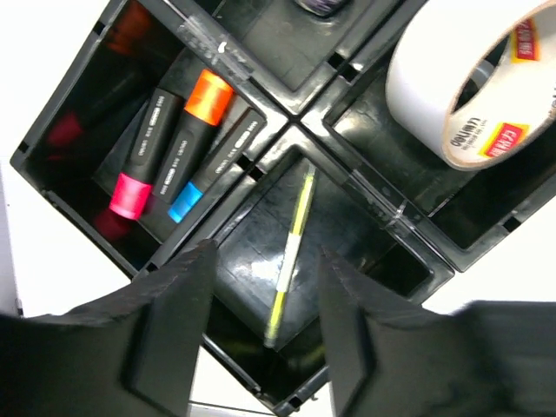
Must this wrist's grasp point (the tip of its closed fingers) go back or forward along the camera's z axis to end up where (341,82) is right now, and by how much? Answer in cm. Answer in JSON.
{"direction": "forward", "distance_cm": 2.3}

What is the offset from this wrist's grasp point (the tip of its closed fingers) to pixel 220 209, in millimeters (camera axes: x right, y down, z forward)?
(-27, -18, 45)

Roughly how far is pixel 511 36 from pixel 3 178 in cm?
41.5

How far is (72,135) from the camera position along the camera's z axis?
0.230 m

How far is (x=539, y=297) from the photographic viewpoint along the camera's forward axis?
246 mm

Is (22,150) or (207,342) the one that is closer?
(22,150)

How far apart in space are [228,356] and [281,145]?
0.164 m

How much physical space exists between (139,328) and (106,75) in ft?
0.642

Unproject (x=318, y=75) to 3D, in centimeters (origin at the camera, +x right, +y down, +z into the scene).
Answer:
(2.1, -6.9, 17.3)

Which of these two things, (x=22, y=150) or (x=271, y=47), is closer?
(x=22, y=150)

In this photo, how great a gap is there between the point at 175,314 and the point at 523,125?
0.668ft

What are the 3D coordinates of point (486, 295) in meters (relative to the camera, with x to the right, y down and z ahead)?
(0.156, 0.063, 0.253)

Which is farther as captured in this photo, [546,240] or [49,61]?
[49,61]

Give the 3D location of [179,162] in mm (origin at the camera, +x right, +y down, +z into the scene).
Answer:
(-75, -38, 259)

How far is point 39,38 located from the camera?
0.280m

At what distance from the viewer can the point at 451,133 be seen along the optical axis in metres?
0.206

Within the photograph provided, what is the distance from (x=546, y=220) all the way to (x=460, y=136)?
0.329 feet

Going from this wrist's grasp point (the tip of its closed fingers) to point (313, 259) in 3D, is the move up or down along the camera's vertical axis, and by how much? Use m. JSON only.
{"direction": "down", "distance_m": 0.021}

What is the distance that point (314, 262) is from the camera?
27.0 cm

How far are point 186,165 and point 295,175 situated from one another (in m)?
0.084

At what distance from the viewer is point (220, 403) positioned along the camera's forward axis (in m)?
0.313

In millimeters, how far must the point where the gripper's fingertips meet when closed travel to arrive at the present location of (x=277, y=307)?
145

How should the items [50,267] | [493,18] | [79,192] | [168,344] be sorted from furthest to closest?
[50,267], [79,192], [493,18], [168,344]

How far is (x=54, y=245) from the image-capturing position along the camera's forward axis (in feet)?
1.035

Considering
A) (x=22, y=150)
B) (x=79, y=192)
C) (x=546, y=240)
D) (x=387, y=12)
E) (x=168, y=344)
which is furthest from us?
(x=79, y=192)

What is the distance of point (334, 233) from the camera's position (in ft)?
0.864

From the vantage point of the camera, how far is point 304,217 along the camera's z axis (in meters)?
0.261
